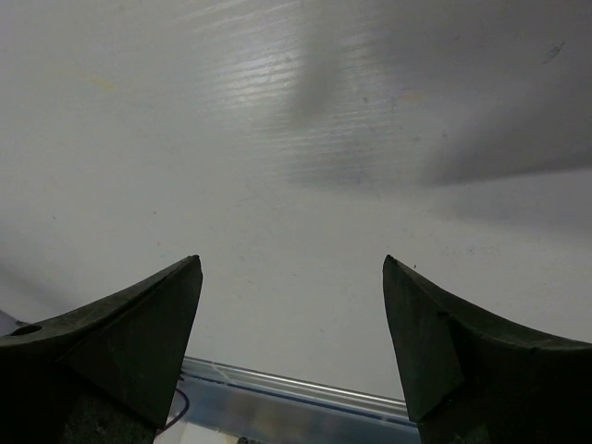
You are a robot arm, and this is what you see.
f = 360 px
Along the camera's viewing axis, the spot at pixel (13, 141) is 23.0cm out.
Depth-wise, the spot at pixel (167, 74) exceeds the spot at pixel (491, 22) by 4.9cm.
In this photo, of the spot at pixel (270, 423) and the spot at pixel (147, 246), the more distant one is the spot at pixel (270, 423).
The spot at pixel (147, 246) and the spot at pixel (13, 141) sit about 11.0cm from each other.
Seen from the camera, the spot at pixel (221, 267) lies at a depth of 27.4cm.
The estimated depth of the spot at pixel (433, 388) from the camera is 9.0cm.
